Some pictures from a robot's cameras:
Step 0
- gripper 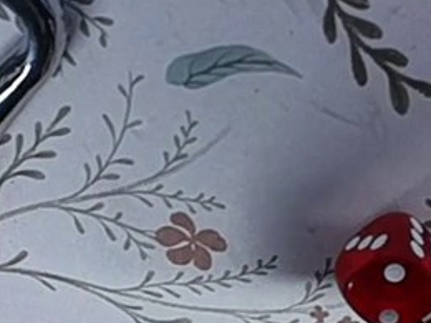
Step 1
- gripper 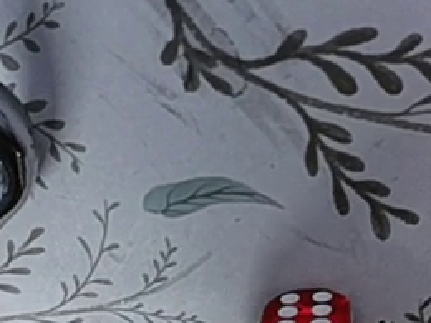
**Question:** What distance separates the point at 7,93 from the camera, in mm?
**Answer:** 91 millimetres.

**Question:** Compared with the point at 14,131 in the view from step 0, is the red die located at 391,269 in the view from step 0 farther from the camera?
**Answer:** No.

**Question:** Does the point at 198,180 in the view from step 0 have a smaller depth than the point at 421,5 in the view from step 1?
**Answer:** No.

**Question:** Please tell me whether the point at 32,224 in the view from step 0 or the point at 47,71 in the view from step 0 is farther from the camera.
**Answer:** The point at 32,224 in the view from step 0.

